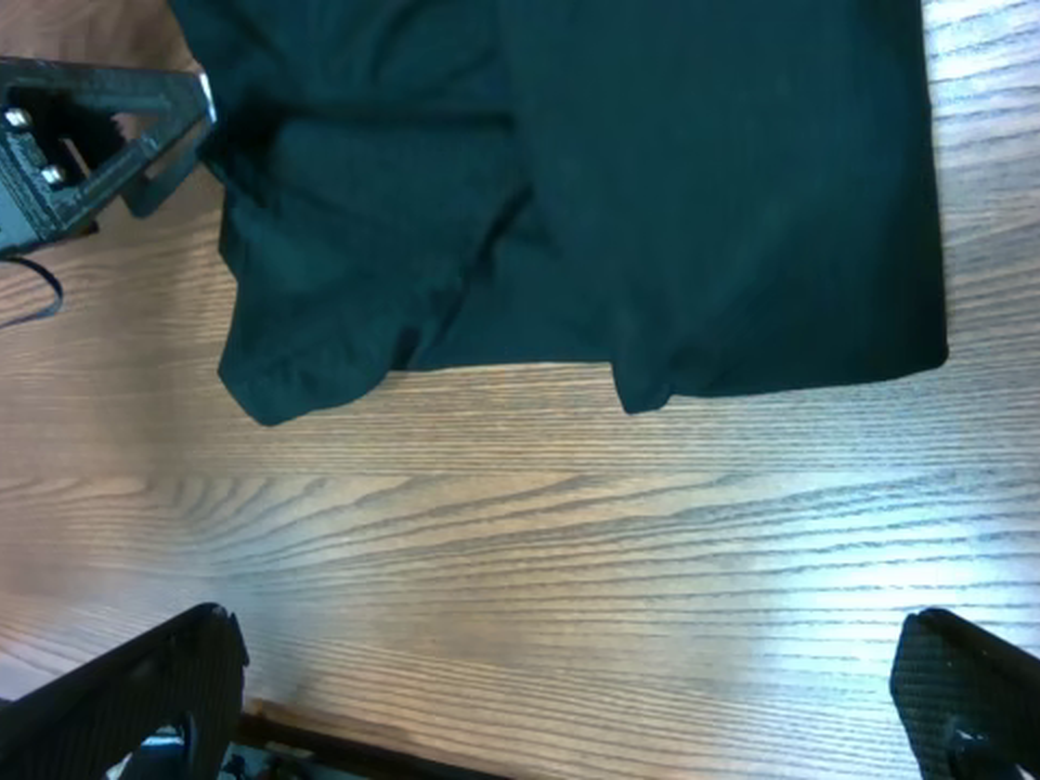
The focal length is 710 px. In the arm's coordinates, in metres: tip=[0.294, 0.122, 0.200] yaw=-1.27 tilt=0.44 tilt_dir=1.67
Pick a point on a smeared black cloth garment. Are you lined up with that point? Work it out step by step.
Smeared black cloth garment: at (547, 180)
Going straight down, the gripper lands at: (787, 325)
Gap right in the picture: about -0.091 m
Gap up in the picture: about 0.049 m
Picture right, in the arm's axes = (cos(yaw), sin(yaw)) = (cos(-1.27), sin(-1.27)) = (0.296, -0.955)
Picture up, in the arm's axes = (-sin(yaw), cos(yaw)) = (0.955, 0.296)
Move = gap right * picture right + gap up * picture up = -0.091 * (0.296, -0.955) + 0.049 * (0.955, 0.296) = (0.020, 0.101) m
Goal = tip + move = (0.294, 0.122) + (0.020, 0.101) = (0.314, 0.223) m
Length of the move = sqrt(0.020^2 + 0.101^2) = 0.103 m
Lined up (within 0.02 m)? 0.103 >= 0.02, so no
